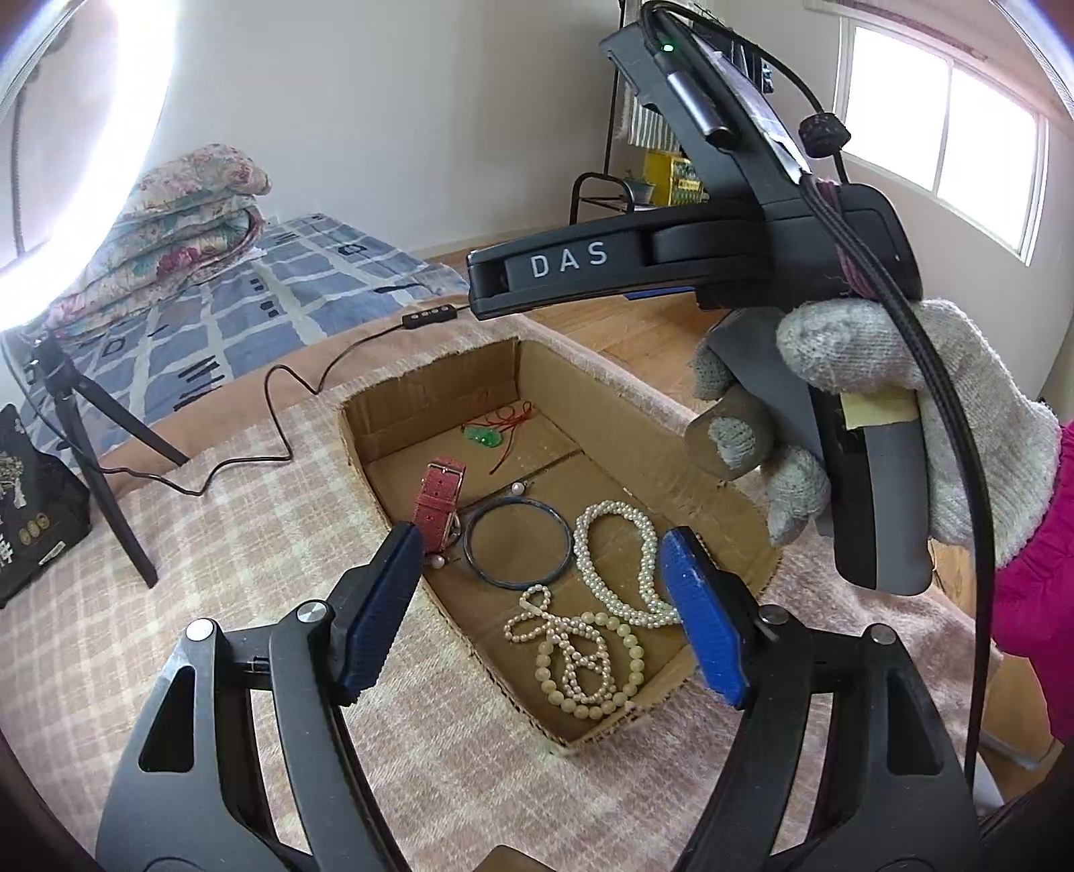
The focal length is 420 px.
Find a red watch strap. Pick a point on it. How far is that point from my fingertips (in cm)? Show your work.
Where the fingertips would meet: pixel (537, 530), depth: about 13.1 cm
Red watch strap: pixel (438, 498), depth: about 21.6 cm
Forward = object depth - fingertip depth = 21.6 - 13.1 = 8.5 cm
Right of the fingertips: about -5.3 cm
Down from the fingertips: about 0.6 cm
Distance = sqrt(forward^2 + right^2 + down^2) = sqrt(8.5^2 + (-5.3)^2 + 0.6^2) = 10.0 cm
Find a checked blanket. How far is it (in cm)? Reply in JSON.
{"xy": [202, 551], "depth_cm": 22.3}
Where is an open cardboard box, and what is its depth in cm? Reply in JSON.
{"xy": [625, 430], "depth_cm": 29.0}
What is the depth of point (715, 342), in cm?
12.1
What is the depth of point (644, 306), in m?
1.373
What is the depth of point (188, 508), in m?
0.247
